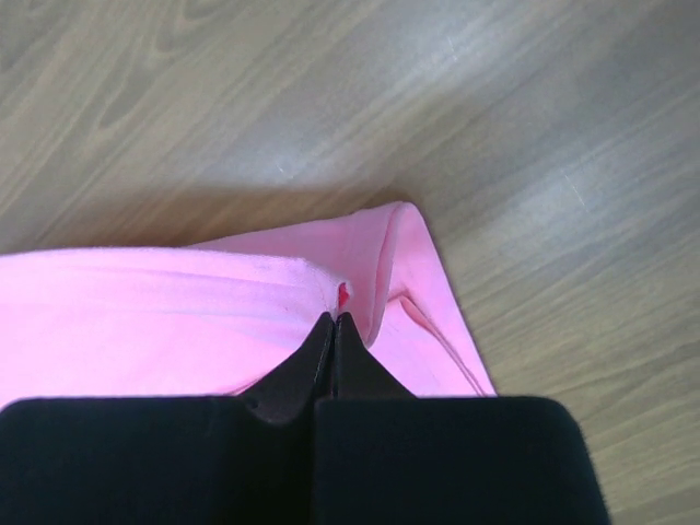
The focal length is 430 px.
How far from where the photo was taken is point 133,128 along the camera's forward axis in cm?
23.6

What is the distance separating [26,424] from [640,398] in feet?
0.92

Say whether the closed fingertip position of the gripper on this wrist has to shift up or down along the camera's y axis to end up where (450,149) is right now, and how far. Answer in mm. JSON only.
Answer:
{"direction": "up", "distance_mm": 76}

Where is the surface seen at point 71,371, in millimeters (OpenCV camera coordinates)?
(-207, 78, 312)

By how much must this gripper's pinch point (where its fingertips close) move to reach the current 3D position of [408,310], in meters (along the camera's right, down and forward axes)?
(0.037, 0.005, 0.088)

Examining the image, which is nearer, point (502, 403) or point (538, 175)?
point (502, 403)

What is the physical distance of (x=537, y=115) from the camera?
19.6cm

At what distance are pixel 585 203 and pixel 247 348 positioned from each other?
20.7cm

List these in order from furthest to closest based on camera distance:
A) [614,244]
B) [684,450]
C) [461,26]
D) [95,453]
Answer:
[684,450]
[614,244]
[461,26]
[95,453]

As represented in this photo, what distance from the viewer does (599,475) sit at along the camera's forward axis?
25.8cm

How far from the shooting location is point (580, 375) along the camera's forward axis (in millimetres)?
238

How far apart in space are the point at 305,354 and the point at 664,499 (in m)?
0.28

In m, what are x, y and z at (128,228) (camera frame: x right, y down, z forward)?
(-0.136, -0.022, 0.259)

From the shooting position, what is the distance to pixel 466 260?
227 mm

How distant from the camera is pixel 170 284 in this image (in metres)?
0.26

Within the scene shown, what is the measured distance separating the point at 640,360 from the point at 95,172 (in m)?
0.32

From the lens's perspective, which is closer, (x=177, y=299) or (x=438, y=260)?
(x=438, y=260)

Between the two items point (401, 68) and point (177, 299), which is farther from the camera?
point (177, 299)

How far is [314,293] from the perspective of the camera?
237 millimetres

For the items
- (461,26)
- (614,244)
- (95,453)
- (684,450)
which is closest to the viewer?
(95,453)

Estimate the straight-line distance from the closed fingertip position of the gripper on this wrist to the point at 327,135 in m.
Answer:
0.11

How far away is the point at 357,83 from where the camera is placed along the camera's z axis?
0.21 m

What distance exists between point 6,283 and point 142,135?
0.15 metres

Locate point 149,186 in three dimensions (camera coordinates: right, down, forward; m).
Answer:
(-0.118, -0.045, 0.246)

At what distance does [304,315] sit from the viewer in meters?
0.24

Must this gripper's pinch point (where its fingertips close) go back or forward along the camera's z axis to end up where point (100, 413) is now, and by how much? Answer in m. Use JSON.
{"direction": "back", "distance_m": 0.115}

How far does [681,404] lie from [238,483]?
0.28m
